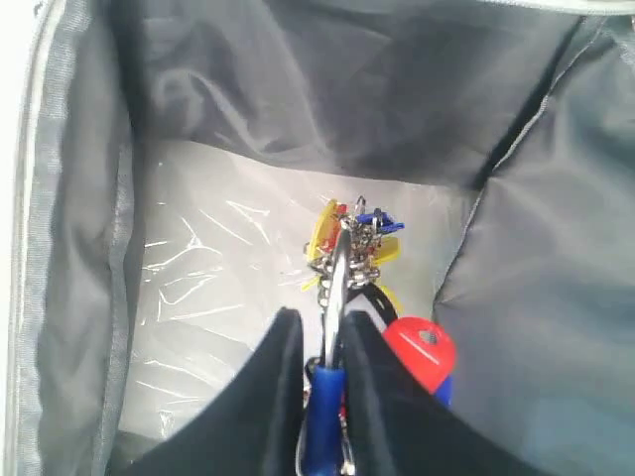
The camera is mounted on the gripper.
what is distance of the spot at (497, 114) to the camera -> 21.2 cm.
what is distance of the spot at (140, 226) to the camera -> 26.0 cm.
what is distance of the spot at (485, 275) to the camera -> 23.9 cm.
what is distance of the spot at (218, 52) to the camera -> 22.6 cm.
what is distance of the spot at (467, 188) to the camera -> 24.8 cm.
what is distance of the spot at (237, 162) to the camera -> 29.2 cm.
